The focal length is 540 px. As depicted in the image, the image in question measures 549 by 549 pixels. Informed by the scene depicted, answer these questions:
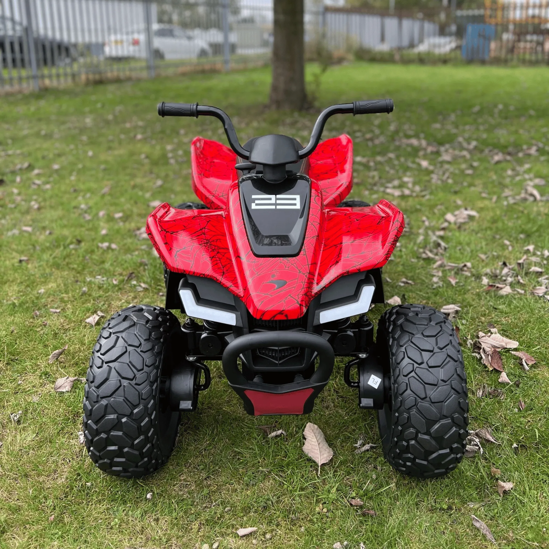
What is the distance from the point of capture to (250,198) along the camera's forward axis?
2371 millimetres

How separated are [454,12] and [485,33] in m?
3.07

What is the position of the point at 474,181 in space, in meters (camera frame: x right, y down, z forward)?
(2.27, -1.05, 6.07)

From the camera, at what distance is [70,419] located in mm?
2787

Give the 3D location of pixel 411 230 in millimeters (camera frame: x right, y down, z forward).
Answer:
(1250, -401, 4906)

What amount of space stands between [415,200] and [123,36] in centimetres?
1129

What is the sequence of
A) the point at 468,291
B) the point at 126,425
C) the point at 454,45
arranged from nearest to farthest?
the point at 126,425 < the point at 468,291 < the point at 454,45

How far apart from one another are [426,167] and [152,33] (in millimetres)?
10944

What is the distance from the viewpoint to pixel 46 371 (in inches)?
123

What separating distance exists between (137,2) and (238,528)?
15.0 meters

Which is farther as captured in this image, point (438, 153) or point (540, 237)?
point (438, 153)

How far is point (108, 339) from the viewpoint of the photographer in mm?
2297

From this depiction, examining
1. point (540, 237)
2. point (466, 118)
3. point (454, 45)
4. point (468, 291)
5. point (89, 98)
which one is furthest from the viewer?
point (454, 45)

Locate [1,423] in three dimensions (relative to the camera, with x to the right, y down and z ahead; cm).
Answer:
(-141, 77, 277)

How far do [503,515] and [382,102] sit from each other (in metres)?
1.92

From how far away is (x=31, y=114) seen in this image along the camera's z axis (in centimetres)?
962

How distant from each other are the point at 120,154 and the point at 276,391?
6088mm

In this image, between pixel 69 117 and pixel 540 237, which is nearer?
pixel 540 237

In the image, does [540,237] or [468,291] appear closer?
[468,291]

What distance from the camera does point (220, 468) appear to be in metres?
2.49

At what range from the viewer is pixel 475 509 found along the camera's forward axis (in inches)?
88.6

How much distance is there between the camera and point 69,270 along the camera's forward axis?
14.1 ft

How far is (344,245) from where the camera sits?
2.33 m
